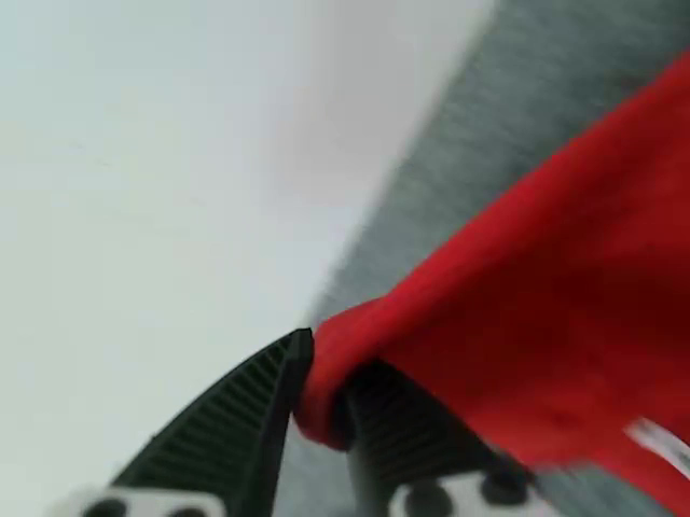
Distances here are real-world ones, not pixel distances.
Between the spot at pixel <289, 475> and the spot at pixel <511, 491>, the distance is 0.331 m.
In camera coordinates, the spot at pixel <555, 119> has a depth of 0.278 m.
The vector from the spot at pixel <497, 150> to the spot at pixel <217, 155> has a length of 0.172 m.
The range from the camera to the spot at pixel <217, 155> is 0.297 m.
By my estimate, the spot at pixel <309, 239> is 0.369 m from the camera.
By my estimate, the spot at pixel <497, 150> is 0.300 m from the camera.
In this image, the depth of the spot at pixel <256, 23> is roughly 0.268 m.
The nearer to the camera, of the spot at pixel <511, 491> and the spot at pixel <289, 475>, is the spot at pixel <511, 491>.
